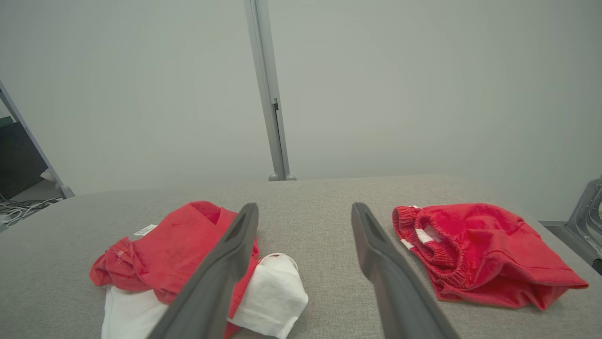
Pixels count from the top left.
Q1. Please determine whether the spot at (x=92, y=125) is closer to the camera than the spot at (x=94, y=19).
[A] Yes [B] No
A1. B

Q2. how far is it the spot at (x=79, y=48) to the spot at (x=226, y=73)
[A] 0.96 m [B] 0.50 m
A2. B

Q3. Which is farther away in this picture, the spot at (x=141, y=303) or the spot at (x=226, y=73)?
[A] the spot at (x=141, y=303) [B] the spot at (x=226, y=73)
A3. B

Q4. does the spot at (x=250, y=80) sit further than 1.6 m away from the lens
[A] Yes [B] No
A4. B

Q5. i need the depth for the spot at (x=79, y=48)
[A] 0.72 m [B] 1.27 m
A5. A

Q6. what is distance of the spot at (x=73, y=96) to the camera
[A] 1.63 m [B] 0.81 m [C] 1.15 m
A6. B

